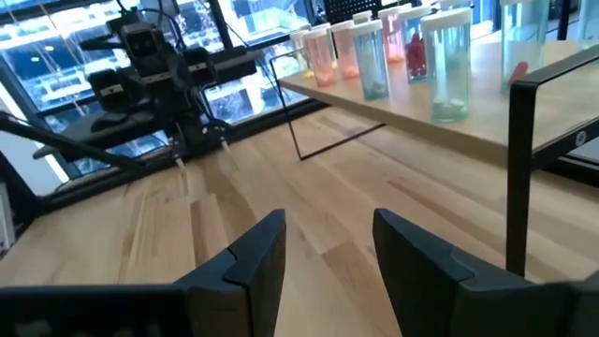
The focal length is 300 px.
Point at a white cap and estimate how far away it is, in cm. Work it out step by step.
Position in the image: (452, 18)
Opposite edges: (421, 24), (471, 14)
Size in pixels = √((471 − 421)² + (24 − 14)²) = 51 px
Actual size ≈ 2.7 cm
Distance from the camera = focal length × actual size ÷ size in pixels = 300 × 2.7 ÷ 51 = 15.9 cm
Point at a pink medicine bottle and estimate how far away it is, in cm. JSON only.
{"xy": [389, 18], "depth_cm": 35.0}
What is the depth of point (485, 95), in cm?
21.4
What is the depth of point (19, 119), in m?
0.577
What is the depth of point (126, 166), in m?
0.651
